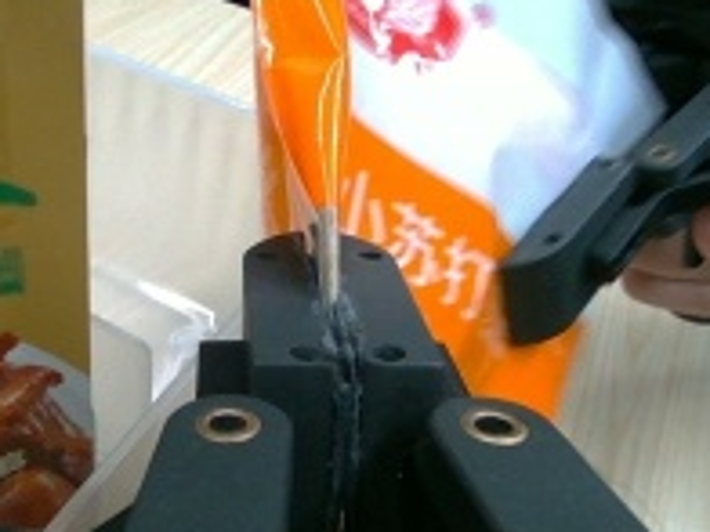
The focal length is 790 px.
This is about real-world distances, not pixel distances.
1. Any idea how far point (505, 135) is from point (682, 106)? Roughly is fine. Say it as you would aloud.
seven centimetres
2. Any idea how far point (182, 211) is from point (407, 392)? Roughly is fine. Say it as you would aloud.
twenty-three centimetres
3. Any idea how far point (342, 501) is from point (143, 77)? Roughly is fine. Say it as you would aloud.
twenty-three centimetres
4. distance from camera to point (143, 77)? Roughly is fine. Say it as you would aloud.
twenty-eight centimetres
